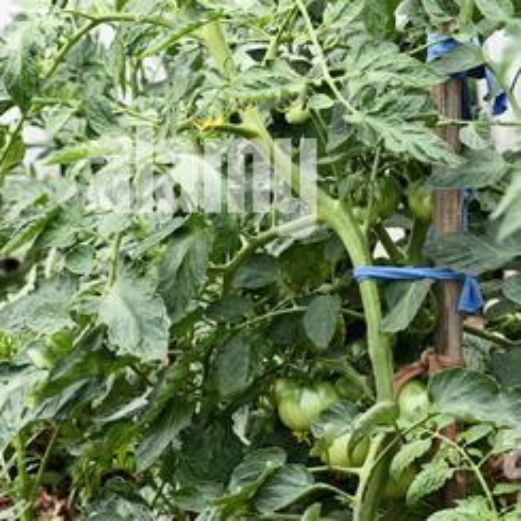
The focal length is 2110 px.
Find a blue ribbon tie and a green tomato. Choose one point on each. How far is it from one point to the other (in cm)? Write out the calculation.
Blue ribbon tie: at (428, 275), depth ≈ 199.0 cm
Green tomato: at (305, 405), depth ≈ 206.1 cm
Gap across the image ≈ 17.2 cm
Depth gap = 206.1 - 199.0 = 7.1 cm
Total distance = √(gap across the image² + depth gap²) = √(17.2² + 7.1²) = 18.6 cm
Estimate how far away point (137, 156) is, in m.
1.994
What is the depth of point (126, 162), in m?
2.002
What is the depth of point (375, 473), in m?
1.974
